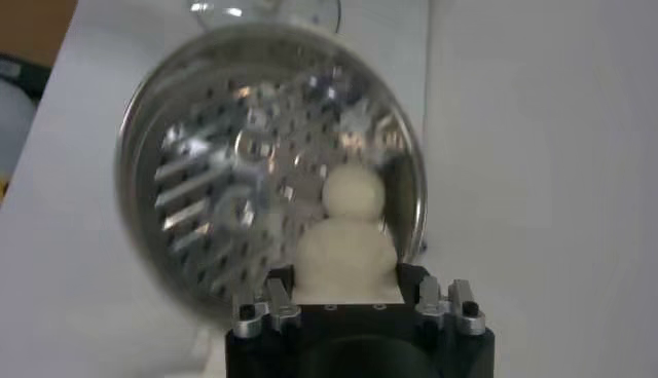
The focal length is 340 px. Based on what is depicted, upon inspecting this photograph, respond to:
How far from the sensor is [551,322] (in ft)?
1.342

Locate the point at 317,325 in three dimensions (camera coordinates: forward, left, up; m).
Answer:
(0.152, 0.006, -0.058)

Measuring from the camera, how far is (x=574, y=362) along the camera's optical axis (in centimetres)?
37.9

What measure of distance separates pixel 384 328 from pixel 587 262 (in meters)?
0.365

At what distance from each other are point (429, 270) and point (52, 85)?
62.3cm

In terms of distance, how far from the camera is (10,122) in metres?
0.849

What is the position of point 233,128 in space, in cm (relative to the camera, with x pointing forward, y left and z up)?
(36.6, 10.5, 7.2)

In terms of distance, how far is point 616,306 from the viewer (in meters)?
0.357

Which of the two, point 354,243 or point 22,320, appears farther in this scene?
point 22,320

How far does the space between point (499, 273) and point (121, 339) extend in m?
0.508

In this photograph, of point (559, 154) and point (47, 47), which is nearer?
point (559, 154)

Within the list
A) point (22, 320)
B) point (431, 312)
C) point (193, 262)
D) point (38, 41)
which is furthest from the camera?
point (38, 41)

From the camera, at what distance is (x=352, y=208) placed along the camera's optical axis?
1.195ft

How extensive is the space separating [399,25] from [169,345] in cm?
71.1

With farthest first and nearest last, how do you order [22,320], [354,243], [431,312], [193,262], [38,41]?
[38,41] → [22,320] → [193,262] → [354,243] → [431,312]

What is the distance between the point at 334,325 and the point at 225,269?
0.214 meters

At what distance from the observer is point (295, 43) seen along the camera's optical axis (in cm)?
34.9

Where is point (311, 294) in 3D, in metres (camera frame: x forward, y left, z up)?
(0.229, 0.014, -0.067)

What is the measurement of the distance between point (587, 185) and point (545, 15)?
0.933 feet

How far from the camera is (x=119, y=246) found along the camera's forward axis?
1.405 ft

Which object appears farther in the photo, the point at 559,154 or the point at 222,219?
the point at 559,154

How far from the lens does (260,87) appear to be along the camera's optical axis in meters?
0.388

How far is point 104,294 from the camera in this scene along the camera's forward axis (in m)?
0.411
